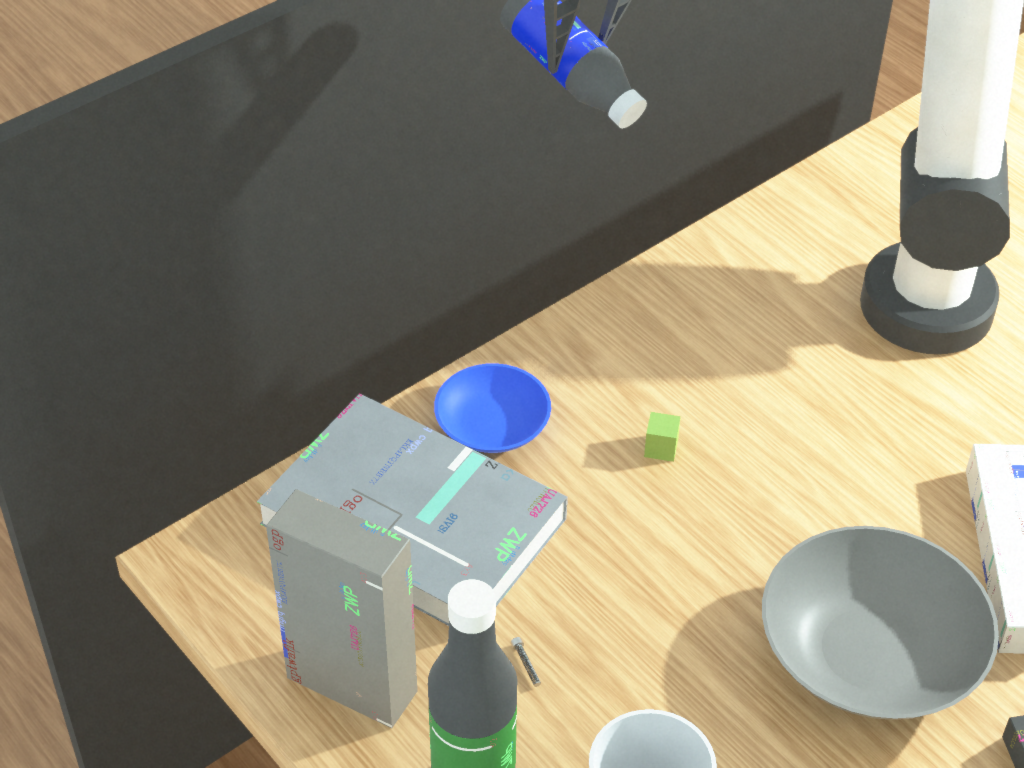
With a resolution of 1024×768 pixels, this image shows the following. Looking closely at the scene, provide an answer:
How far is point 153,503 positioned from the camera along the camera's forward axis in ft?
5.996

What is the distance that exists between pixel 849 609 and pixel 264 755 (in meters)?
0.949

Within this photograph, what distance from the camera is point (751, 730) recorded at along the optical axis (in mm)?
1393

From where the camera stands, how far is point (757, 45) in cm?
204.5

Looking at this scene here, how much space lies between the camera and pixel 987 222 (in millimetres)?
1547

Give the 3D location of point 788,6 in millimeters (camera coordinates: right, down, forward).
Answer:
(300, -410, 2039)

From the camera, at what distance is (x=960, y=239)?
5.134 ft

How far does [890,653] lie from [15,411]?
76.7 centimetres

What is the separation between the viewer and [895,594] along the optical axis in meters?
1.468

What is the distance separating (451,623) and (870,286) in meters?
0.638

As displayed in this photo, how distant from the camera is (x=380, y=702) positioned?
137.2cm

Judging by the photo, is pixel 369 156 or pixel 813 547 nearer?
pixel 813 547

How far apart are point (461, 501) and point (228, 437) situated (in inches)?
16.50

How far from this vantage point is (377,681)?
4.438 feet

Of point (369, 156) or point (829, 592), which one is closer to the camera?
point (829, 592)

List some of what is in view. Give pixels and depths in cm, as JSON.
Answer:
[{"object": "box", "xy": [344, 606], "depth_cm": 130.4}, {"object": "bottle", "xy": [472, 687], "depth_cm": 122.3}]

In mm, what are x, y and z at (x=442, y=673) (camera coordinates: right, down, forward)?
(-46, 190, 1232)

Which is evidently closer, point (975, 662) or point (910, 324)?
point (975, 662)
